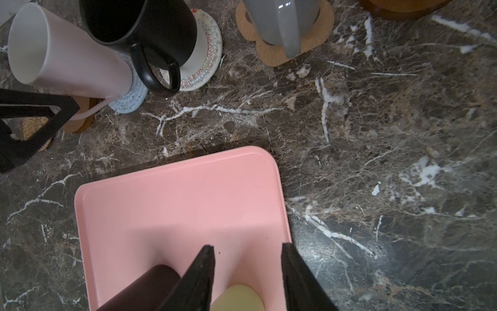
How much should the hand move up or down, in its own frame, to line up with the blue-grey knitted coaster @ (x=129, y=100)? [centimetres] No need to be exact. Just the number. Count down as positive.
-3
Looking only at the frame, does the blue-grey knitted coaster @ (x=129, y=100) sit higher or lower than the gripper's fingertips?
higher
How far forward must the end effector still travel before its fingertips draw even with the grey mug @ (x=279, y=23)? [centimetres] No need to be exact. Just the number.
8
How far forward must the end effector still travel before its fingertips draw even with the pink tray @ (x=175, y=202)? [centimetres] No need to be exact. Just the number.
14
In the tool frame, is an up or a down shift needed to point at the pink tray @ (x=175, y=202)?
down
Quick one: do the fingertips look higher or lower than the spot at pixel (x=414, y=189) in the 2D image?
lower
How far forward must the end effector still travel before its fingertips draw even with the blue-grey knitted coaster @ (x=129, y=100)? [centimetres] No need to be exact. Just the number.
23
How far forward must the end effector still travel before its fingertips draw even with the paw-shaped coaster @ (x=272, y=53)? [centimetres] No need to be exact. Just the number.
18
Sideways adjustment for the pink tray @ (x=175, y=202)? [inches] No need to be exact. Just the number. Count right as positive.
-4
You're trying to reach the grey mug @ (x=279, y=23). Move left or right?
right
